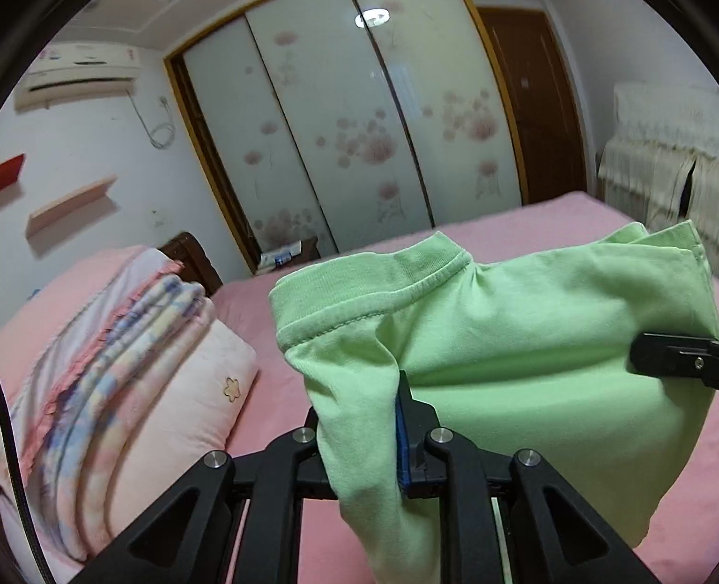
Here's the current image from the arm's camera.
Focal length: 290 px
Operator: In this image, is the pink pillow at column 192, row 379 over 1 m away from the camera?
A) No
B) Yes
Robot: A) No
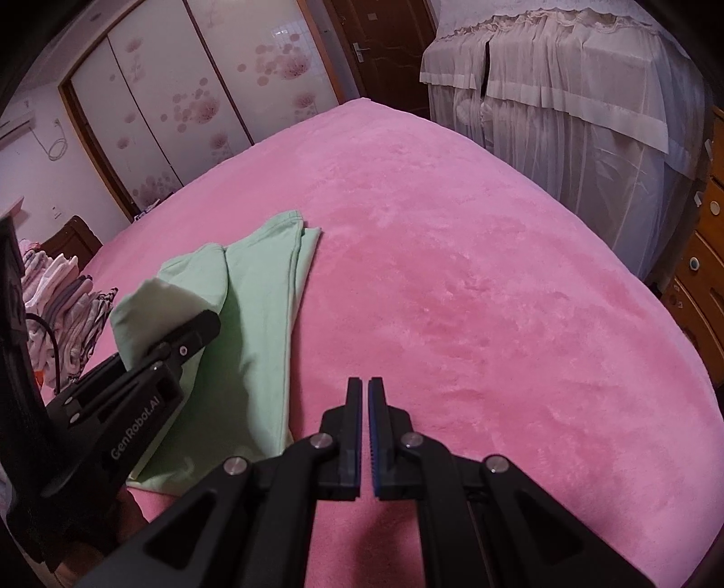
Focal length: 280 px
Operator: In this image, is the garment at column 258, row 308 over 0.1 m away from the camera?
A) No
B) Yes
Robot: B) Yes
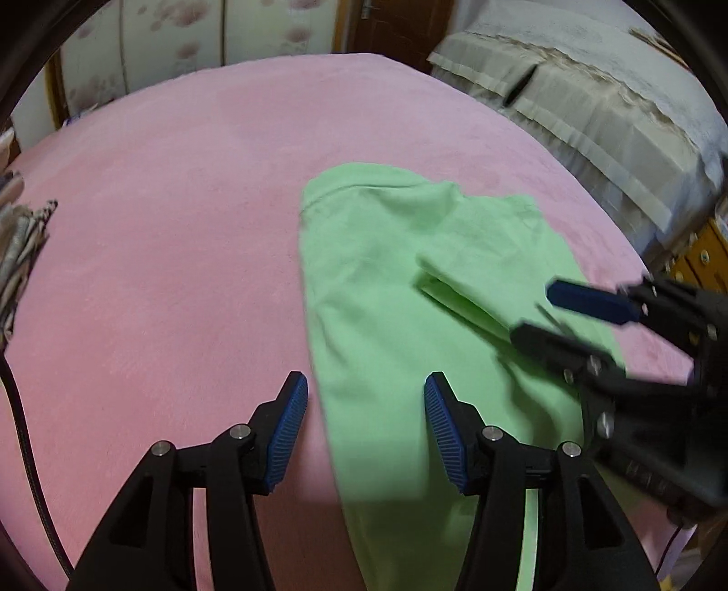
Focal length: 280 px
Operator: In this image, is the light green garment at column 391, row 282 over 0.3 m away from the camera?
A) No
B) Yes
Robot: A) No
